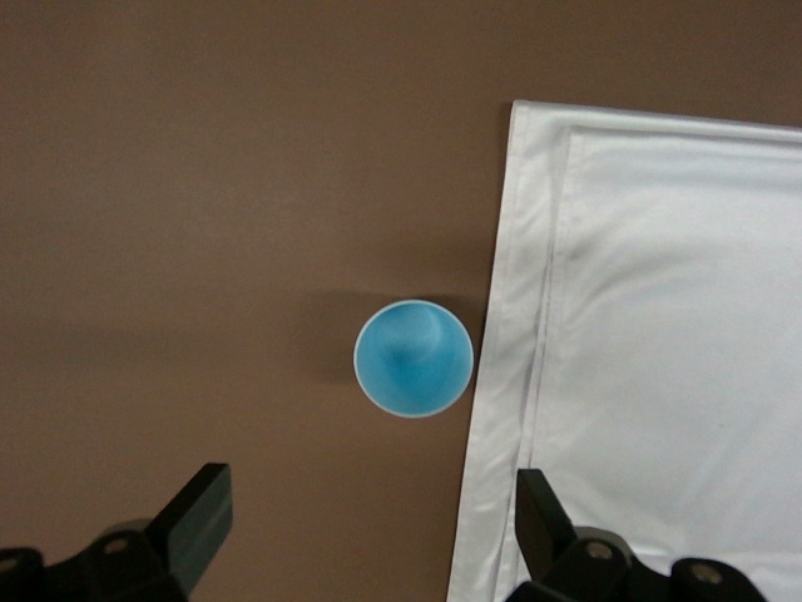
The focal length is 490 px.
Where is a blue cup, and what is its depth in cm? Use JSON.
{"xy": [414, 351], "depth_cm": 39.6}
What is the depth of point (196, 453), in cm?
40.1
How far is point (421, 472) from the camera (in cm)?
41.1
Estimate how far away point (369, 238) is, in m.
0.381
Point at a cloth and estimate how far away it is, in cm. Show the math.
Location: (642, 358)
Edges: (624, 112), (624, 537)
Span in pixels = 537 - 112 = 425 px
Real span ≈ 35.7 cm
Depth = focal length × real span / span in pixels = 490 × 35.7 / 425 = 41.2 cm
